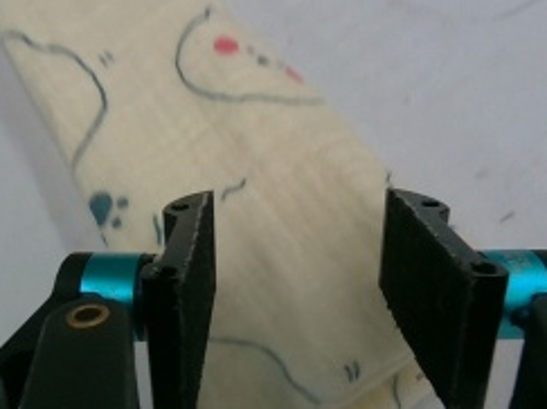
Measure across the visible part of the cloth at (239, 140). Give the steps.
True size ~ 6.6 cm
Edge pixels: (95, 219), (319, 98)
Size in the image = sqrt((319 - 95)**2 + (219 - 98)**2) = 255 px
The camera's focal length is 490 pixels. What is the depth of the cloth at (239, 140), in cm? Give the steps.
Distance = focal length * true size / size in the image = 490 * 6.6 / 255 = 12.7 cm
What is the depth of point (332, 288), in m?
0.098
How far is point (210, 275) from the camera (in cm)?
8.8
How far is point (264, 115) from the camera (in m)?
0.127
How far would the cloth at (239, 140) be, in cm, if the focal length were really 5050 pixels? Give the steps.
Distance = focal length * true size / size in the image = 5050 * 6.6 / 255 = 130.7 cm
